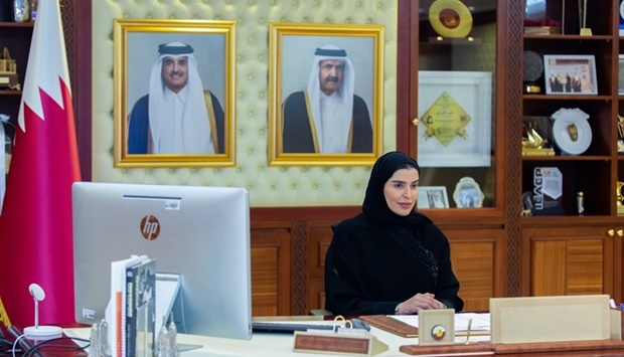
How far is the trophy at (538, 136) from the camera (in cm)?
526.6
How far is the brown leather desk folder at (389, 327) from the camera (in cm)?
299.0
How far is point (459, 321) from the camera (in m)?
3.037
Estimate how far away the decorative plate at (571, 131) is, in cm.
530.5
